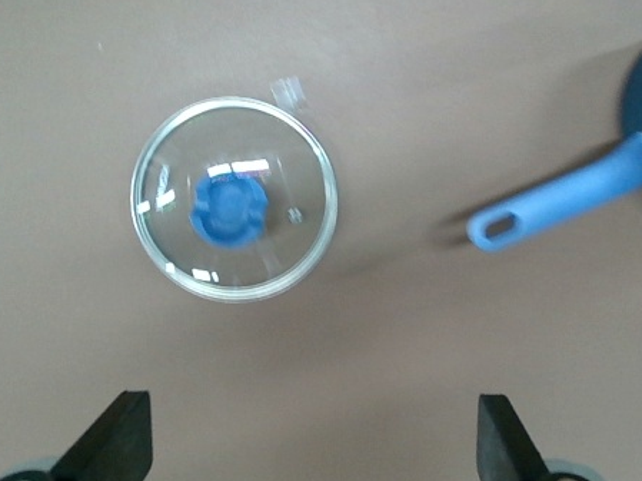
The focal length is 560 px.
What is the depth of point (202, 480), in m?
0.503
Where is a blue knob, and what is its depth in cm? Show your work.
Position in the image: (230, 203)
Endpoints: (223, 246), (235, 175)
Size in pixels = √((235 - 223)² + (246 - 175)²) = 72 px
Real size ≈ 5.5 cm
Depth = focal length × real size / size in pixels = 560 × 5.5 / 72 = 42.8 cm
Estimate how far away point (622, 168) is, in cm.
41.0
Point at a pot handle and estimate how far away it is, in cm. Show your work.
Position in the image: (635, 163)
Endpoints: (559, 177), (578, 216)
Size in pixels = √((578 - 559)² + (216 - 177)²) = 43 px
Real size ≈ 3.1 cm
Depth = focal length × real size / size in pixels = 560 × 3.1 / 43 = 40.4 cm
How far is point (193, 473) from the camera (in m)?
0.502
